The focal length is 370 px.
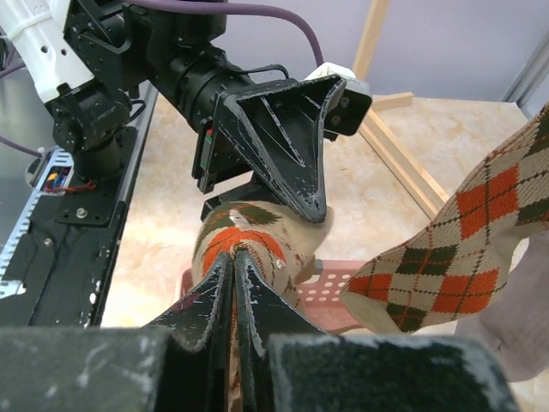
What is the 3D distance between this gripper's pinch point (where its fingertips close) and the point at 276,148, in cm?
8.8

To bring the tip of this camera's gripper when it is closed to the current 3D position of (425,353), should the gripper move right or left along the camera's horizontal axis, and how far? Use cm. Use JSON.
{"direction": "right", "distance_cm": 2.9}

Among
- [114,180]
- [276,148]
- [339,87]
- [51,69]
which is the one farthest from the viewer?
[114,180]

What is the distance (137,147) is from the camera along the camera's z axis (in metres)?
0.570

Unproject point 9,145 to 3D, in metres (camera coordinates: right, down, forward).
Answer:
(-0.373, -0.085, 0.490)

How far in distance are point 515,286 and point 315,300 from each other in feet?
0.635

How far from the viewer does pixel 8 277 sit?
402mm

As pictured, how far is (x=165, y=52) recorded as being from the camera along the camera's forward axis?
26.7 centimetres

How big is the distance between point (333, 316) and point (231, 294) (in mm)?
348

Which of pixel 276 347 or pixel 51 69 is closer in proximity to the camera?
pixel 276 347

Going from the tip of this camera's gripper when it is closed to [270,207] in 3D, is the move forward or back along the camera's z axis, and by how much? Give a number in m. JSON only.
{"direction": "forward", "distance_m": 0.061}

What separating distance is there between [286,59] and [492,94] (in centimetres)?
45.1

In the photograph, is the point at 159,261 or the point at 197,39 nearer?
the point at 197,39

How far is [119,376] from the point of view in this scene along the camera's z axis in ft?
0.098

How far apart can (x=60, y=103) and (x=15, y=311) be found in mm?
234

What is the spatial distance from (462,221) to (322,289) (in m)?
0.192

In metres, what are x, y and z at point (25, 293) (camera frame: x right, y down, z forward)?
(-0.281, 0.099, 0.393)

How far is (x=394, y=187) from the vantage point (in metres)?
0.582

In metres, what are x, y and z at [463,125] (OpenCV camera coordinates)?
(0.347, -0.148, 0.710)

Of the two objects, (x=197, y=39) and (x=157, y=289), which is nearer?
(x=197, y=39)

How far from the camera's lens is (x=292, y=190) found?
19.7 centimetres

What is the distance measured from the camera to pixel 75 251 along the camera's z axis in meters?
0.439

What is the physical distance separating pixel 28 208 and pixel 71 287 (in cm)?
14.3

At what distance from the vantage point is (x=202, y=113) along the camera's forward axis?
26.1cm

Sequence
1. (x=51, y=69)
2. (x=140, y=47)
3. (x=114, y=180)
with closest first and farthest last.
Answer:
(x=140, y=47) < (x=51, y=69) < (x=114, y=180)

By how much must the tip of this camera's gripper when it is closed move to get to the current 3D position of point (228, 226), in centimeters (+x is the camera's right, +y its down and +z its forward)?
(-0.7, -1.2, 3.3)

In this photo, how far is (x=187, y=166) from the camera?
56.1 cm
